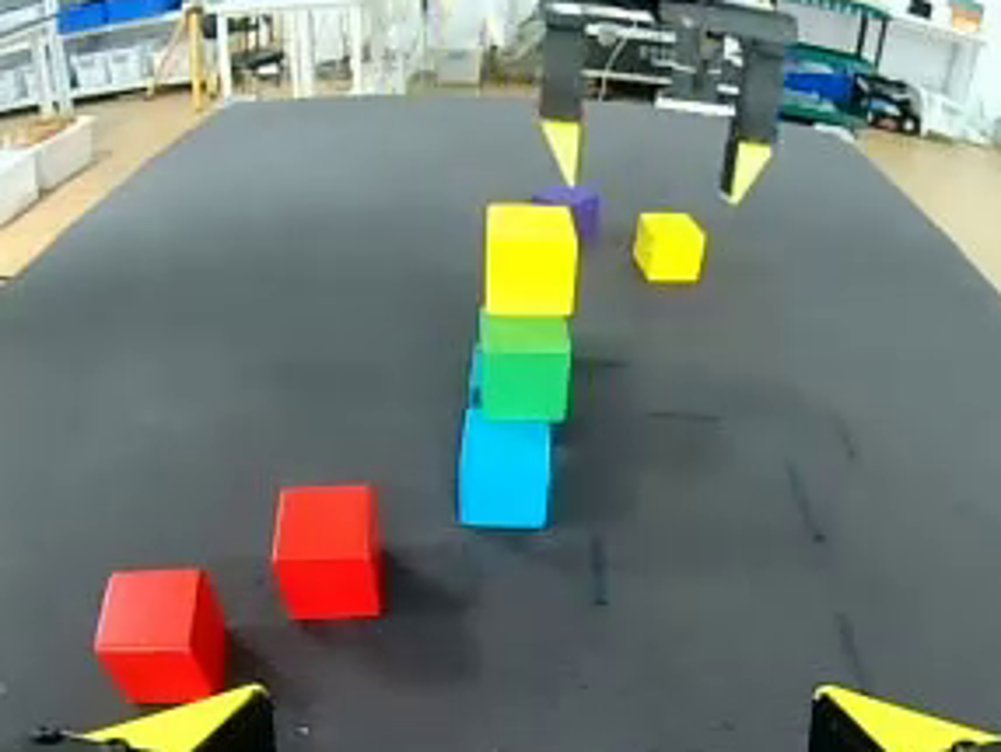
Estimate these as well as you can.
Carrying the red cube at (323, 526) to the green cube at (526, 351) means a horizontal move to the right in the frame.
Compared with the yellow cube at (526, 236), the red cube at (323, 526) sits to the left in the photo.
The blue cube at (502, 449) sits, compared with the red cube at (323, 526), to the right in the photo.
